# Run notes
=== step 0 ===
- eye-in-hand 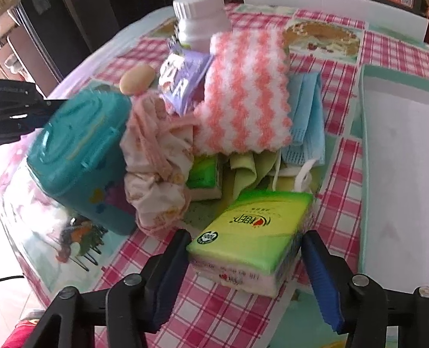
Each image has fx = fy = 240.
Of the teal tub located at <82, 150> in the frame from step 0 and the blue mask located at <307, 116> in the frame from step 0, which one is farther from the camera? the blue mask
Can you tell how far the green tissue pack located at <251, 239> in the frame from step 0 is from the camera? about 0.101 m
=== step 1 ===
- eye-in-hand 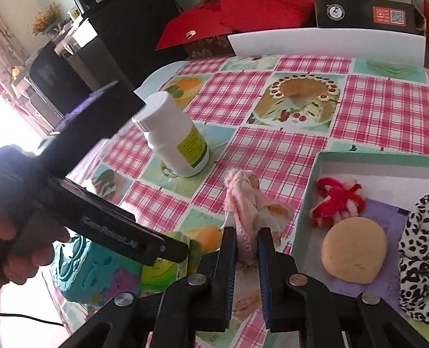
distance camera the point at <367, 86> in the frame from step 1 about 0.251 m
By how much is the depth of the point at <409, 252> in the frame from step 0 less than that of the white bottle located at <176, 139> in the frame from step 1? 0.144 m
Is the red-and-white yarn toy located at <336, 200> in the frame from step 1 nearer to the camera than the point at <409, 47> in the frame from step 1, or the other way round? the red-and-white yarn toy located at <336, 200> in the frame from step 1
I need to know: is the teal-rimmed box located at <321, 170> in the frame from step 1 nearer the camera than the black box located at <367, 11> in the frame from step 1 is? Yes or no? yes
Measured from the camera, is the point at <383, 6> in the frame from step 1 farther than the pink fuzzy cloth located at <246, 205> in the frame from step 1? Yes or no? yes
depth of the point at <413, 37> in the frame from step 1 about 0.227 m
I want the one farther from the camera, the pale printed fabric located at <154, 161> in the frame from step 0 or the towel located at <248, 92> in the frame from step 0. the towel
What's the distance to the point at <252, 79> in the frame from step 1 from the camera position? about 0.362 m
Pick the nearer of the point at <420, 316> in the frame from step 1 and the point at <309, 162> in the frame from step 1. the point at <420, 316> in the frame from step 1
